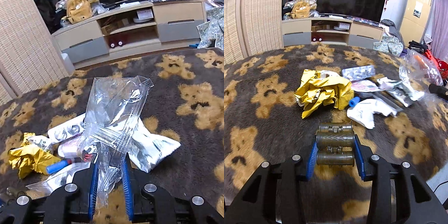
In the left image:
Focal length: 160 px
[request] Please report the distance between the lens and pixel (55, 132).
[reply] Roughly 26.3 centimeters.
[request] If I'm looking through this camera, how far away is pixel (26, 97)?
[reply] It's about 53.5 centimeters away.
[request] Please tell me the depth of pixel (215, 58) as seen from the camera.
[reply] Depth: 34.3 centimeters.
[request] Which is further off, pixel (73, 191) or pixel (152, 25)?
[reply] I think pixel (152, 25).
